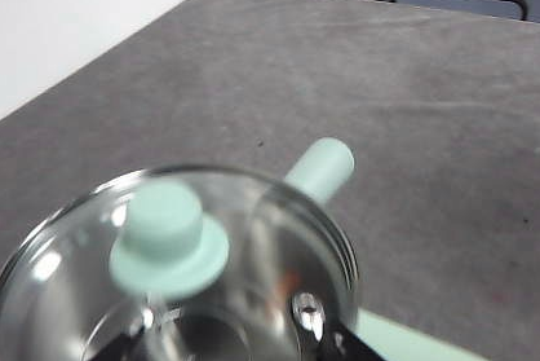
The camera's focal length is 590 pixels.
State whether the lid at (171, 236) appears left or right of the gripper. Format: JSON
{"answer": "left"}

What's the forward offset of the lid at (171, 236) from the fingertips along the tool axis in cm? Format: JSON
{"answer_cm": 10.1}

